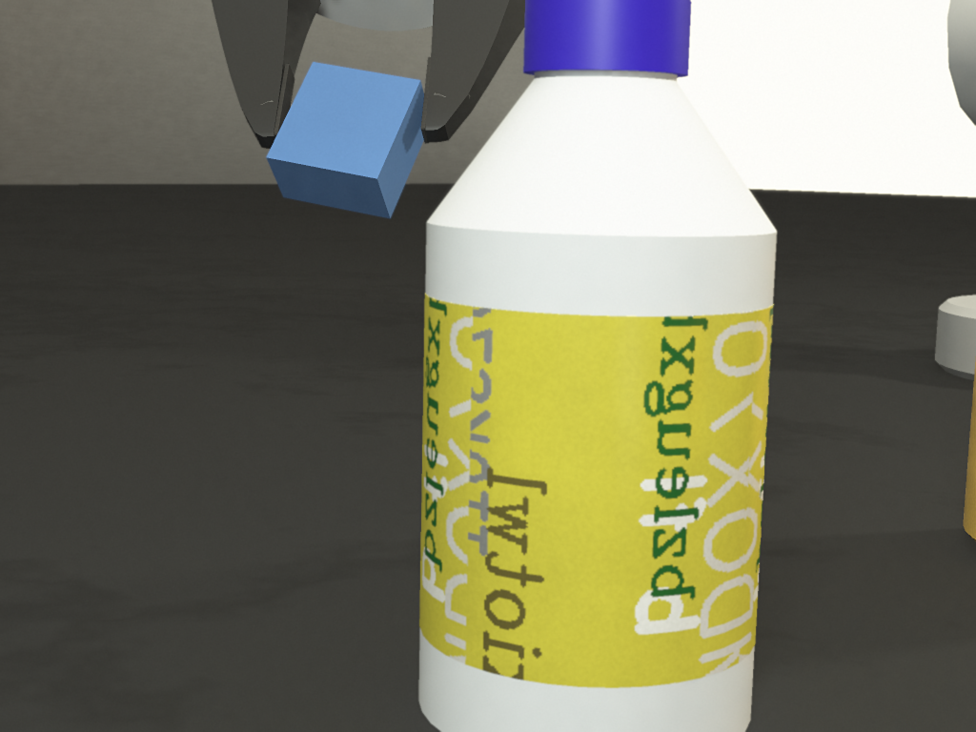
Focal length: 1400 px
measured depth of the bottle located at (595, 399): 23.1 cm
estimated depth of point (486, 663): 24.4 cm
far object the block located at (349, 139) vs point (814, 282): point (814, 282)
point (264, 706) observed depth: 26.5 cm
